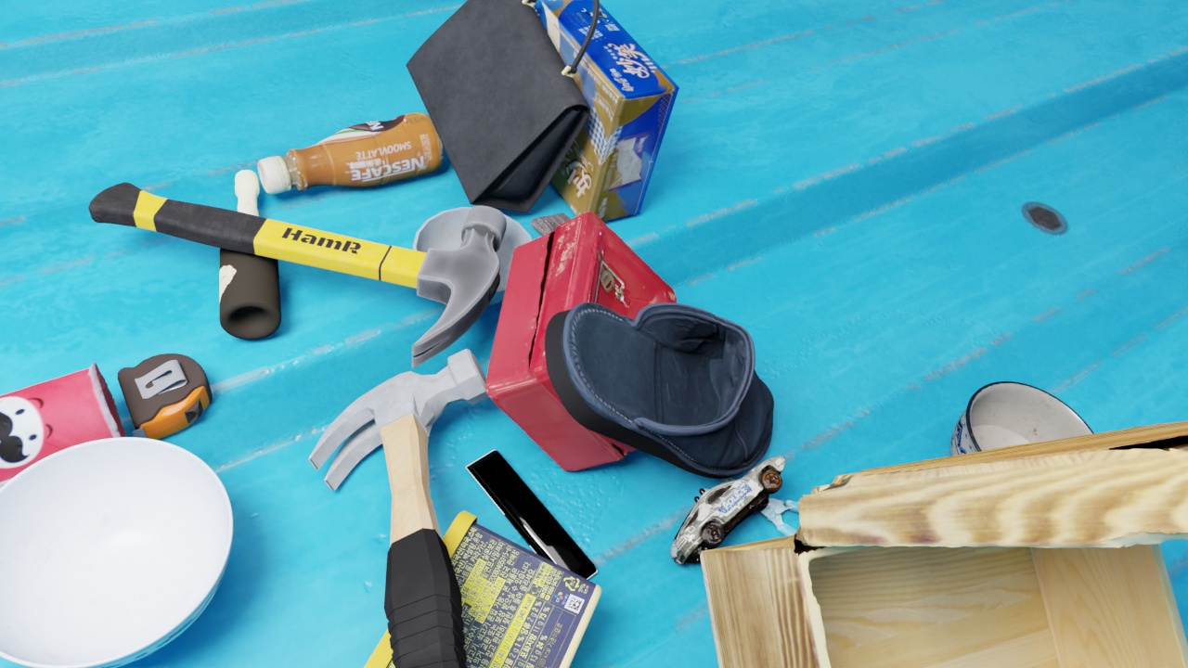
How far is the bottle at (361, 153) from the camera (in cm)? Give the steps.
Opposite edges: (259, 179), (438, 139)
True size ≈ 17.3 cm
Apparent size = √((438 − 259)² + (179 − 139)²) = 183 px
Focal length ≈ 850 px
Distance from the camera = focal length × true size / apparent size = 850 × 17.3 / 183 = 80.4 cm
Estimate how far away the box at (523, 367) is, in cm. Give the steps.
Opposite edges: (609, 228), (546, 453)
True size ≈ 17.9 cm
Apparent size = √((609 − 546)² + (453 − 228)²) = 234 px
Distance from the camera = focal length × true size / apparent size = 850 × 17.9 / 234 = 65.0 cm
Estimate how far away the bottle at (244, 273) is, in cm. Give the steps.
Opposite edges: (249, 169), (249, 340)
True size ≈ 14.5 cm
Apparent size = 340 − 169 = 171 px
Distance from the camera = focal length × true size / apparent size = 850 × 14.5 / 171 = 72.1 cm
